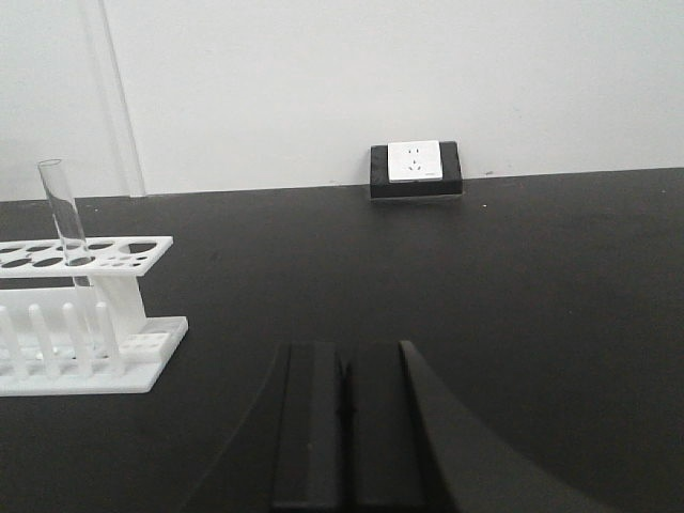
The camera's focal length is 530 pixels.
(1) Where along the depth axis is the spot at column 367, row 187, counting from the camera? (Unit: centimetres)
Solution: Around 86.0 cm.
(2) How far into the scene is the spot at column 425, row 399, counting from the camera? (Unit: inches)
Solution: The spot at column 425, row 399 sits about 3.5 in away.
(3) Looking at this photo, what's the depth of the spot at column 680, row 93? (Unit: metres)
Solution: Roughly 0.838 m from the viewpoint.
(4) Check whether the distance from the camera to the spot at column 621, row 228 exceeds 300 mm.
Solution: yes
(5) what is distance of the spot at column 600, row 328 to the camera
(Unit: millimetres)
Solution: I'd estimate 432 mm.
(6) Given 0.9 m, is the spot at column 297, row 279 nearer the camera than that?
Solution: yes
